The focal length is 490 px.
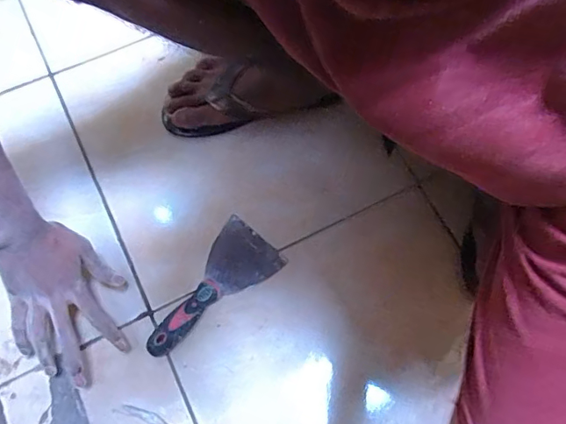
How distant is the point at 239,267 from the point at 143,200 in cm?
16.4

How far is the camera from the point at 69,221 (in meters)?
0.651

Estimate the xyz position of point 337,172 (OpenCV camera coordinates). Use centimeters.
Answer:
(7.4, -5.5, 68.0)

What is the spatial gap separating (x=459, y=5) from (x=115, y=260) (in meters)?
0.542

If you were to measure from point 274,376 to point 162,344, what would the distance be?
0.461 feet

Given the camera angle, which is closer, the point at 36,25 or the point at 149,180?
the point at 149,180

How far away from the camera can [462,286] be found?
0.631 m

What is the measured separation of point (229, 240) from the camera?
0.651m

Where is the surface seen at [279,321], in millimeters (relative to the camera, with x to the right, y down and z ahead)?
(-5, 139, 622)

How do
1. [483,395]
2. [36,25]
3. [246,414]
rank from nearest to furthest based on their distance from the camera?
1. [483,395]
2. [246,414]
3. [36,25]

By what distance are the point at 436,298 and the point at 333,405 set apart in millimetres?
186

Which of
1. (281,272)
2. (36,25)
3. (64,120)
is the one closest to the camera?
(281,272)

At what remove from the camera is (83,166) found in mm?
694

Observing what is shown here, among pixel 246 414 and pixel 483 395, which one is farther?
pixel 246 414

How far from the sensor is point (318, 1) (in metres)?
0.262

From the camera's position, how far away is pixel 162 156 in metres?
0.692

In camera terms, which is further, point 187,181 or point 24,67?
point 24,67

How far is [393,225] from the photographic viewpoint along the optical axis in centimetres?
66.6

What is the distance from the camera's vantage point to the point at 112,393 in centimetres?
58.8

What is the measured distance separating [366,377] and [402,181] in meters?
0.260

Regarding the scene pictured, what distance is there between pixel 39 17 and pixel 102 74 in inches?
6.79

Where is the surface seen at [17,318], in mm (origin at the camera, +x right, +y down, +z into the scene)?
(-295, 119, 543)

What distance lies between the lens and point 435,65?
0.828ft
